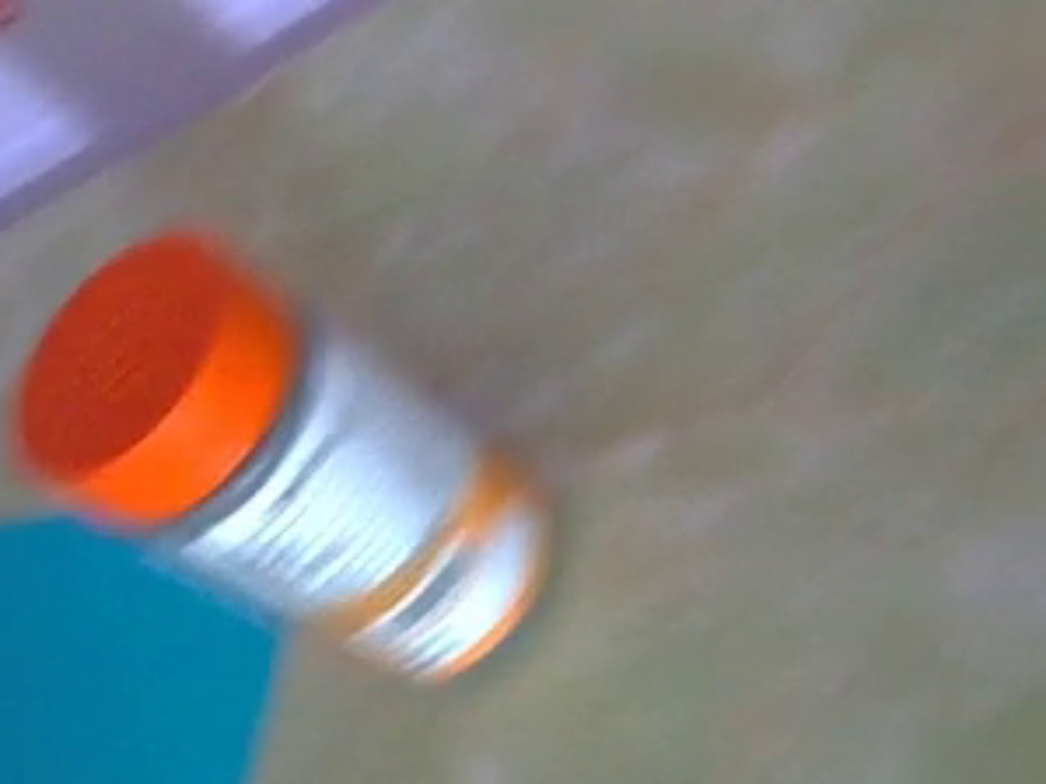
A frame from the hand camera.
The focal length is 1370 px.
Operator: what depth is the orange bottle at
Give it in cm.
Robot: 22.7 centimeters
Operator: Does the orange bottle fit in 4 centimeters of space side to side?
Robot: no
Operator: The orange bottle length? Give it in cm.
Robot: 11.4 centimeters
